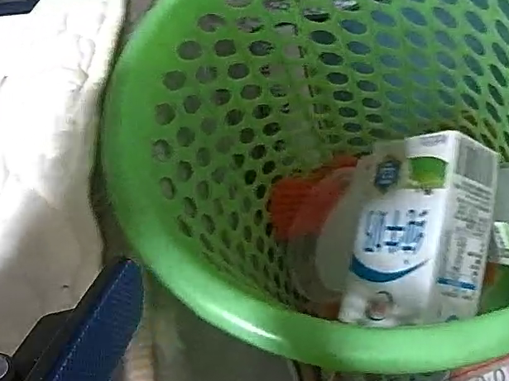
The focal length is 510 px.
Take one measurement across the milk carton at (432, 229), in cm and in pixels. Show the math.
Real size ≈ 7.3 cm
Edge pixels: (357, 223), (489, 234)
Apparent size = √((489 − 357)² + (234 − 223)²) = 132 px
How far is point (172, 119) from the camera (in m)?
0.25
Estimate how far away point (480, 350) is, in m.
0.13
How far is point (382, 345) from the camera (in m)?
0.14
